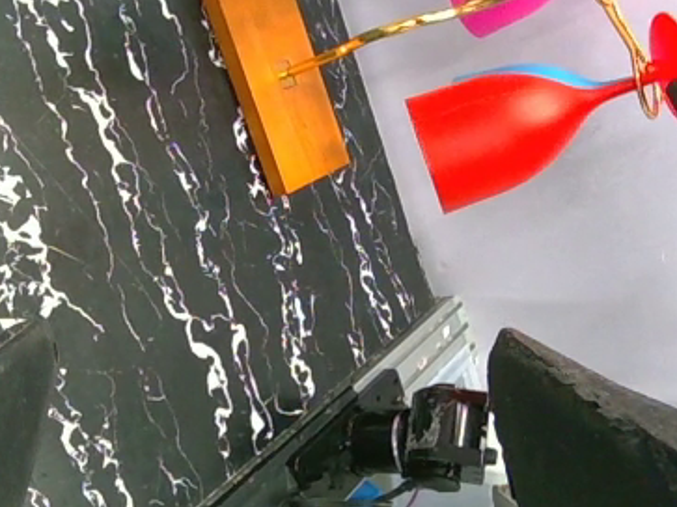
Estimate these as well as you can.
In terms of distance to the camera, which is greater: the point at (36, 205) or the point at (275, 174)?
the point at (275, 174)

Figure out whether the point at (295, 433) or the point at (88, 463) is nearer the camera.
the point at (88, 463)

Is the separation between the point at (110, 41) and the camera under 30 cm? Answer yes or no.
no

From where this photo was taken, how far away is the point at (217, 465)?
57.8 cm

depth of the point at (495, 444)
64.4 cm

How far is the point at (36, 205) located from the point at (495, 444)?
42.4 cm

